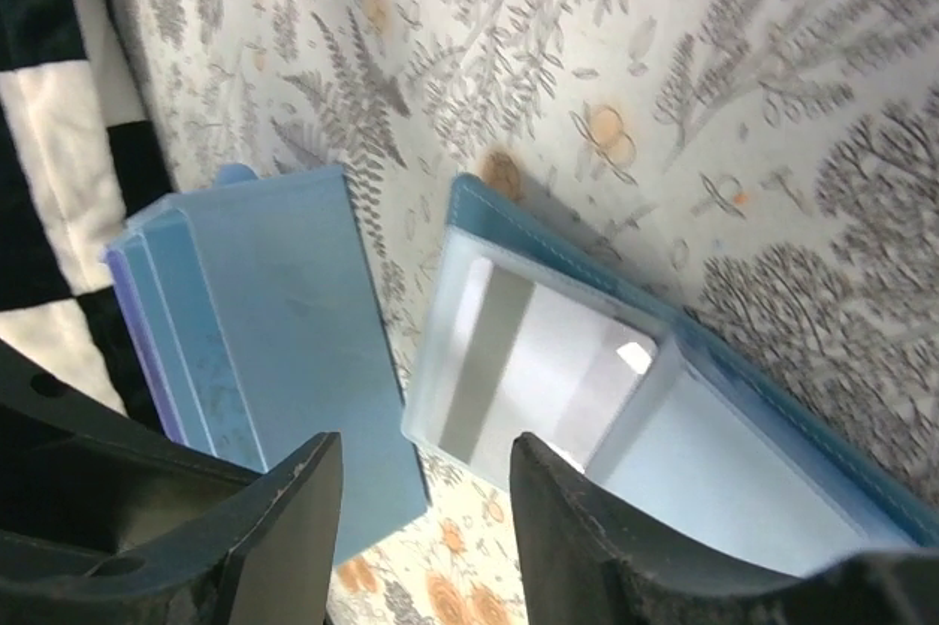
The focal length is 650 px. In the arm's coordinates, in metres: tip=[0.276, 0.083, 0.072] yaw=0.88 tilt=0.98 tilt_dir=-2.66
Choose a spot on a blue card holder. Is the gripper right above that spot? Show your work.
Blue card holder: at (485, 214)
Where the gripper would land: (592, 365)
Gap right in the picture ≈ -0.041 m
Gap up in the picture ≈ 0.032 m
Picture right, in the arm's axes = (cos(yaw), sin(yaw)) = (cos(0.88), sin(0.88)) = (0.637, 0.771)
Picture up, in the arm's axes = (-sin(yaw), cos(yaw)) = (-0.771, 0.637)
Move = gap right · picture right + gap up · picture up = -0.041 · (0.637, 0.771) + 0.032 · (-0.771, 0.637) = (-0.051, -0.011) m
Target = tip + move = (0.276, 0.083) + (-0.051, -0.011) = (0.225, 0.072) m
Distance to move = √((-0.051)² + (-0.011)²) = 0.052 m
Lined up (within 0.02 m)? 0.052 ≥ 0.02, so no
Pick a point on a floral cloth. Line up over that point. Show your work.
Floral cloth: at (784, 150)
Where the gripper would land: (592, 365)
Gap right in the picture ≈ 0.031 m
Gap up in the picture ≈ 0.062 m
Picture right, in the arm's axes = (cos(yaw), sin(yaw)) = (cos(0.88), sin(0.88)) = (0.637, 0.771)
Picture up, in the arm's axes = (-sin(yaw), cos(yaw)) = (-0.771, 0.637)
Move = gap right · picture right + gap up · picture up = 0.031 · (0.637, 0.771) + 0.062 · (-0.771, 0.637) = (-0.028, 0.063) m
Target = tip + move = (0.276, 0.083) + (-0.028, 0.063) = (0.248, 0.146) m
Distance to move = √((-0.028)² + 0.063²) = 0.069 m
Lined up before moving (within 0.02 m)? 0.069 ≥ 0.02, so no
